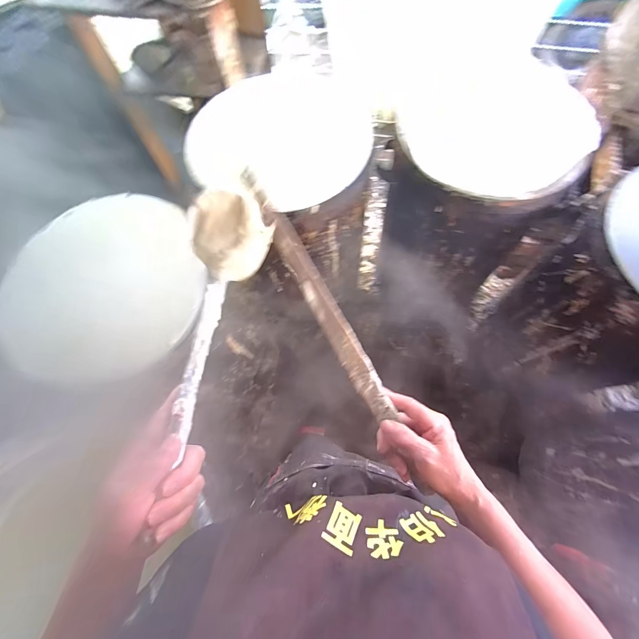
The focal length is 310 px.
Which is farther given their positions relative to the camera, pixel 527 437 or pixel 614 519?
pixel 527 437

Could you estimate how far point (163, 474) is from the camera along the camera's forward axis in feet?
0.923

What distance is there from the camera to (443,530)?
26.8 centimetres

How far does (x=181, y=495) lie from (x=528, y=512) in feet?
3.328

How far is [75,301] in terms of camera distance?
73.4 centimetres

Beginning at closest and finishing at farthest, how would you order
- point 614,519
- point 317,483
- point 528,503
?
point 317,483
point 614,519
point 528,503

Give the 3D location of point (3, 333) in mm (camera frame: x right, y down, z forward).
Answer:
(-611, 27, 631)

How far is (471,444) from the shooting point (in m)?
1.187

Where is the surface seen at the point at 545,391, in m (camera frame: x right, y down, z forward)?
(0.697, 0.219, 0.928)

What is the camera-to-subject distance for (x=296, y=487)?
37.1 cm

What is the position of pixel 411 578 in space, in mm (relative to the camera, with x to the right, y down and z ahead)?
(69, 192, 226)

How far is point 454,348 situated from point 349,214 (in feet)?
2.473

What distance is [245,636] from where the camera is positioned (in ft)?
0.625

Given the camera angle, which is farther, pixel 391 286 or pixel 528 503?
pixel 391 286

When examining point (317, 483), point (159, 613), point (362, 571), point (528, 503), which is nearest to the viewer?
point (362, 571)

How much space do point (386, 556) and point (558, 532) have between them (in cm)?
83.0

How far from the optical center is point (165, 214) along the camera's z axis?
63.4 cm

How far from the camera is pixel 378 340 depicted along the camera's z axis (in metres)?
1.298

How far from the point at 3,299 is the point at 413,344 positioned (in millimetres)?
1194

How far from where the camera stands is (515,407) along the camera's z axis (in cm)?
99.5

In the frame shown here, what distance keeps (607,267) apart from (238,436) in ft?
3.711

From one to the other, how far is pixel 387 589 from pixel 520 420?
38.63 inches

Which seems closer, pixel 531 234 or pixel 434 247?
pixel 434 247
